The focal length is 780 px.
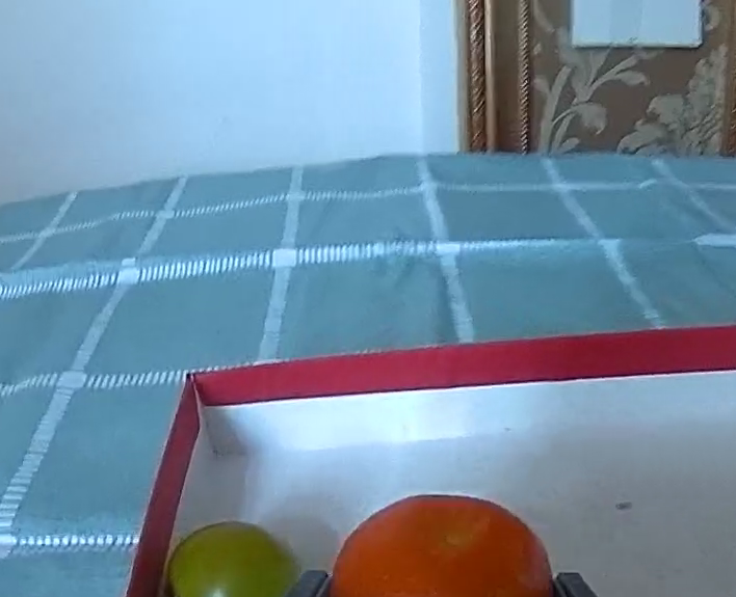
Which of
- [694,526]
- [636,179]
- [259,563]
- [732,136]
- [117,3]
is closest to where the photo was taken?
[259,563]

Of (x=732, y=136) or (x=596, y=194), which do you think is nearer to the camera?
(x=596, y=194)

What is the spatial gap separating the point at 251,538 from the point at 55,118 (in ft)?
2.227

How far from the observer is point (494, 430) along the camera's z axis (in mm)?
269

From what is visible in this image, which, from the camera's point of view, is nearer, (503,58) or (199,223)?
(199,223)

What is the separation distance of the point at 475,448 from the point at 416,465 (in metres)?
0.022

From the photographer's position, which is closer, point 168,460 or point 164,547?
point 164,547

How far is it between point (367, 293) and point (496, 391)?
0.437 feet

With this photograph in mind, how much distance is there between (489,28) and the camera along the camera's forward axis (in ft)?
2.429

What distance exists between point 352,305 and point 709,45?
2.243 feet

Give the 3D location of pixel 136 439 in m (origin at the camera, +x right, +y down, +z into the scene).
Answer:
(-0.092, 0.053, 0.292)

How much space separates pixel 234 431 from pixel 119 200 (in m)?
0.331

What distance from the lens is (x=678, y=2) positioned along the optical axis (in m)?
0.791

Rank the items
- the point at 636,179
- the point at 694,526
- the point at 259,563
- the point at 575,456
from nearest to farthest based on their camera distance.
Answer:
the point at 259,563 → the point at 694,526 → the point at 575,456 → the point at 636,179

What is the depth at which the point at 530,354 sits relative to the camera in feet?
0.877

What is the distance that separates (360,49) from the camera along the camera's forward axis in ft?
2.647

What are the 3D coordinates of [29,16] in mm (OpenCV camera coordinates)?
(-345, -293, 698)

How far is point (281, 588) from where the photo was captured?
0.185m

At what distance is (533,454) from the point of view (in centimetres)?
25.8

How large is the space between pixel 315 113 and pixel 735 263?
1.737ft

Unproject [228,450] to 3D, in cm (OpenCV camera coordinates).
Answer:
(-5.0, 5.3, 26.8)

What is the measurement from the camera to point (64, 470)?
27.6 centimetres

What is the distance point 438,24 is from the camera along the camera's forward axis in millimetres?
774
